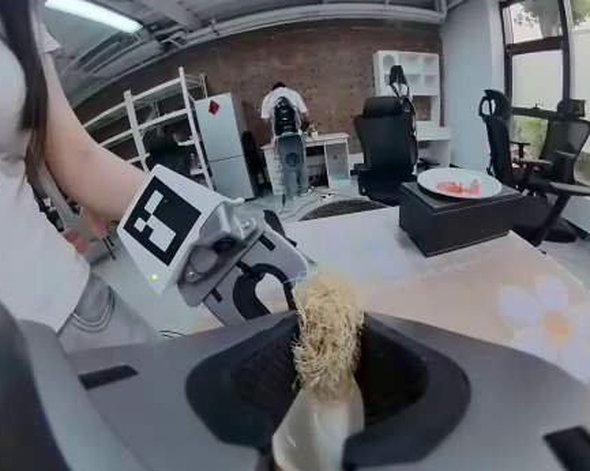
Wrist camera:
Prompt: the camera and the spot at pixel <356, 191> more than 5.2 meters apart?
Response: no

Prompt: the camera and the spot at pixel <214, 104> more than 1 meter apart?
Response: yes

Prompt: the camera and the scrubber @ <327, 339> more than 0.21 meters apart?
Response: no

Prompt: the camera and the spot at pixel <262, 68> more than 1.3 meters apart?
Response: yes

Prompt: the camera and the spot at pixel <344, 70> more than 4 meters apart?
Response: no

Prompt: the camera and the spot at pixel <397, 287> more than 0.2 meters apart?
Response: yes

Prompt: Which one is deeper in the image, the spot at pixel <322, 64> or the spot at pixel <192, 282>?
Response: spot at pixel <322, 64>

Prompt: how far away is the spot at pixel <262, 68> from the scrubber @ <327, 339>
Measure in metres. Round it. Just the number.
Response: 3.4

